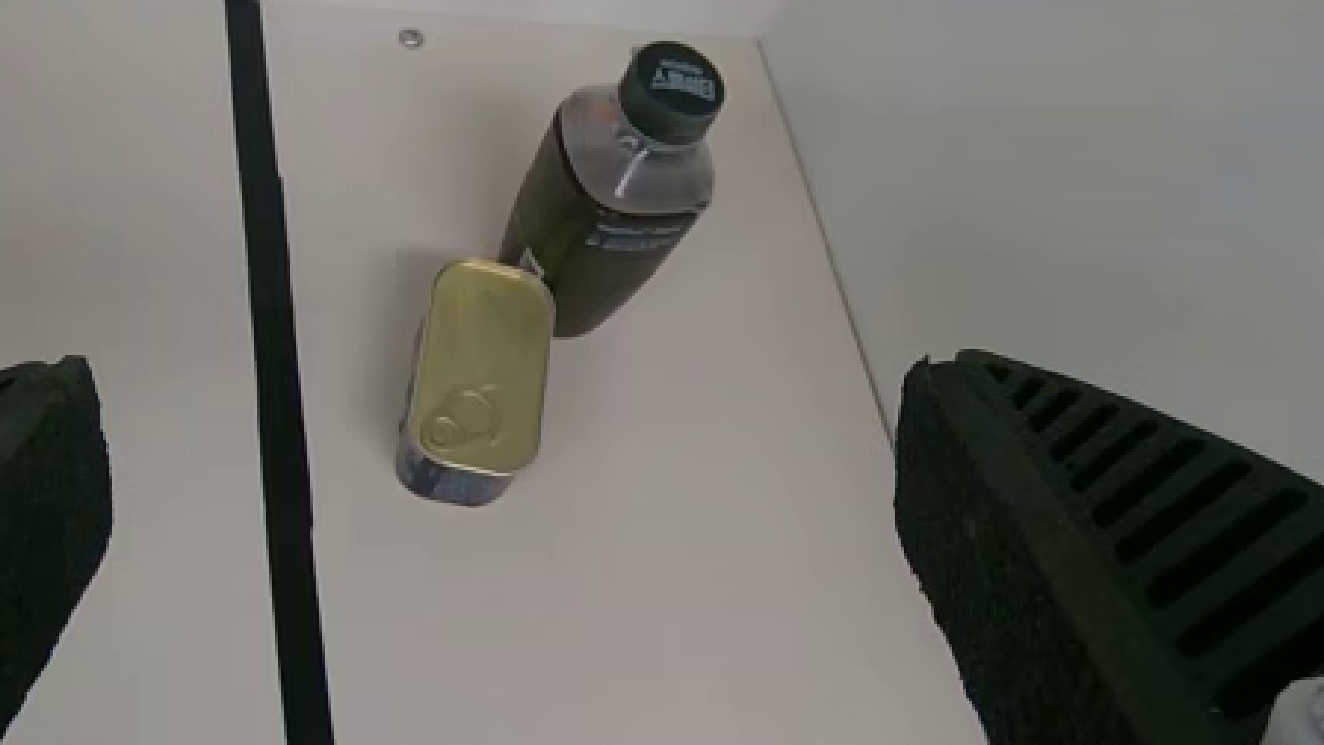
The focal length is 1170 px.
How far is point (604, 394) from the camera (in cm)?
56.9
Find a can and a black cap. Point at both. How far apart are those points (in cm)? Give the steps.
Can: pixel (477, 388), depth ≈ 49.5 cm
Black cap: pixel (666, 90), depth ≈ 45.2 cm
Difference in the image plane ≈ 14.2 cm
Depth difference = 49.5 - 45.2 = 4.3 cm
Straight-line distance = √(difference in the image plane² + depth difference²) = √(14.2² + 4.3²) = 14.8 cm
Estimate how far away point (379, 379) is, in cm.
53.4
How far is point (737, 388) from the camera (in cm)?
59.9
